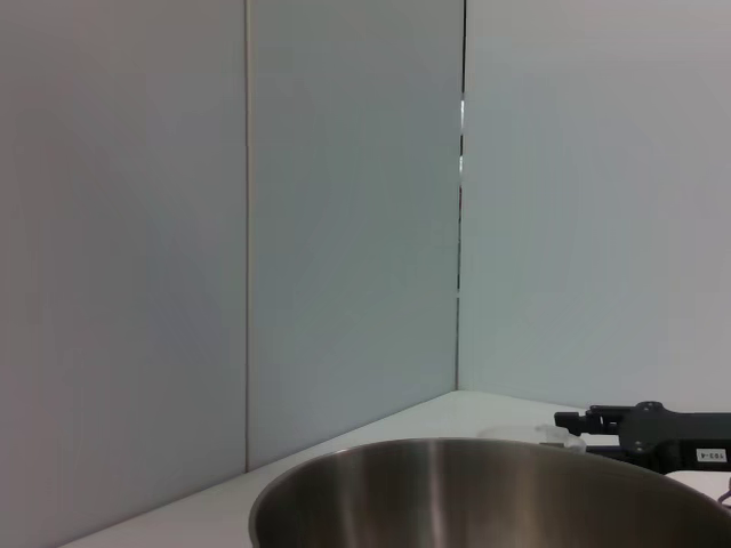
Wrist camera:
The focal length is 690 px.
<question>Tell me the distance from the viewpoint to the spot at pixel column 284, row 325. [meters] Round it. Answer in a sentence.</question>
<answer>The spot at pixel column 284, row 325 lies at roughly 0.65 meters from the camera.</answer>
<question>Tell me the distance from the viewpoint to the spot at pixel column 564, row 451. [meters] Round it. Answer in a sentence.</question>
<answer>The spot at pixel column 564, row 451 lies at roughly 0.40 meters from the camera.</answer>
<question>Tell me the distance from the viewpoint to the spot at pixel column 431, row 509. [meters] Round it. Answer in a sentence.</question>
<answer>The spot at pixel column 431, row 509 lies at roughly 0.40 meters from the camera.</answer>
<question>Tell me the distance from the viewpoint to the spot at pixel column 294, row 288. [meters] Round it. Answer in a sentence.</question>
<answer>The spot at pixel column 294, row 288 lies at roughly 0.66 meters from the camera.</answer>
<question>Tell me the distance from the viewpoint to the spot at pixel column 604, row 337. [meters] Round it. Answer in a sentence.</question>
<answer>The spot at pixel column 604, row 337 lies at roughly 0.83 meters from the camera.</answer>
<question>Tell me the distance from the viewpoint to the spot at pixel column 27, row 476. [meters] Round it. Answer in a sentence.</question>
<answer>The spot at pixel column 27, row 476 lies at roughly 0.46 meters from the camera.</answer>
